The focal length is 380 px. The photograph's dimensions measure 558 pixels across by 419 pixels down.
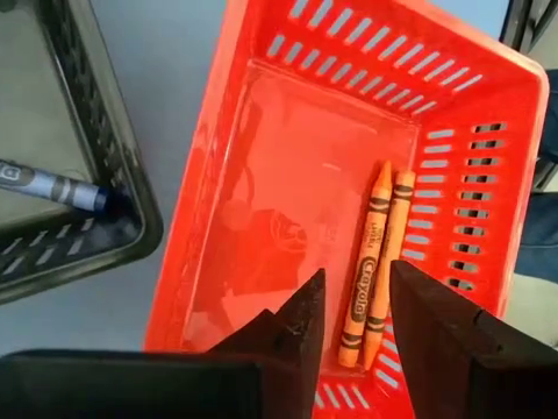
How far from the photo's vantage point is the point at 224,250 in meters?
0.154

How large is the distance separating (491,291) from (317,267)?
0.230ft

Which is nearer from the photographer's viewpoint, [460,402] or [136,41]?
[460,402]

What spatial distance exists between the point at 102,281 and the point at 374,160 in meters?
0.123

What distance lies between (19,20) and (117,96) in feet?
0.229

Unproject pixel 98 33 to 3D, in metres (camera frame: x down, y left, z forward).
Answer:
(-0.040, 0.040, 0.089)

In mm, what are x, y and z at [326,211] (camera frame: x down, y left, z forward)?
(1, -21, 166)

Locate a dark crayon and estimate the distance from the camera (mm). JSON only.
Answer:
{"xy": [8, 175], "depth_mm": 123}

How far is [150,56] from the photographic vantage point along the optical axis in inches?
5.72

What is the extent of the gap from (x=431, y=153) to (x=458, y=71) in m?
0.042

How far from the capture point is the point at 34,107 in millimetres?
133

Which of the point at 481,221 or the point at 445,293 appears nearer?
the point at 445,293

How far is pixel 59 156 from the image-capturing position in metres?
0.135

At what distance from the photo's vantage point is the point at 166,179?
150 mm

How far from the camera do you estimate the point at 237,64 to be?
10.9 cm

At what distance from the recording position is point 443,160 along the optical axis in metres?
0.161

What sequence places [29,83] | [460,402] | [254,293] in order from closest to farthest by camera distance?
[460,402], [29,83], [254,293]

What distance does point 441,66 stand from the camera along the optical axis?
0.134 meters

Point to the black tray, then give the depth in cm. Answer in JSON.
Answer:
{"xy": [113, 233], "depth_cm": 10.8}
